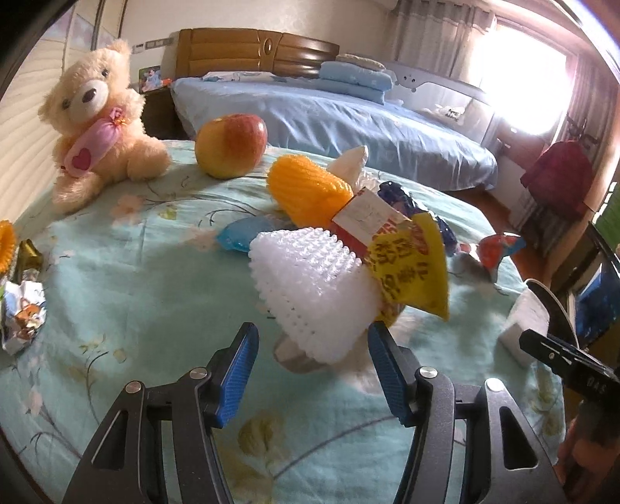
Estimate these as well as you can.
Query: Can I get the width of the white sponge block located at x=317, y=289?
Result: About 2.8 in, judging by the image.
